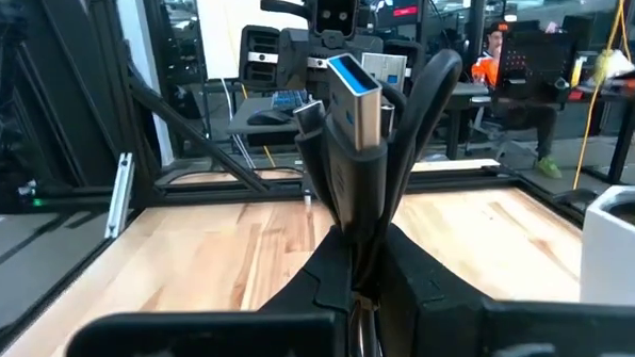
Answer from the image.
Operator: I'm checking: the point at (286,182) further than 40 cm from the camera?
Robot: yes
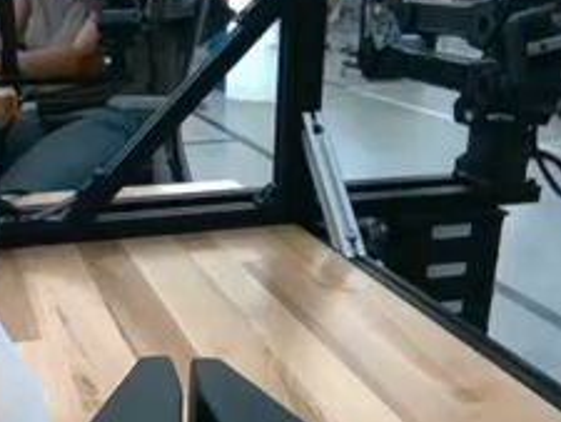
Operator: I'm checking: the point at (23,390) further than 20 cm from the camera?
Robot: yes
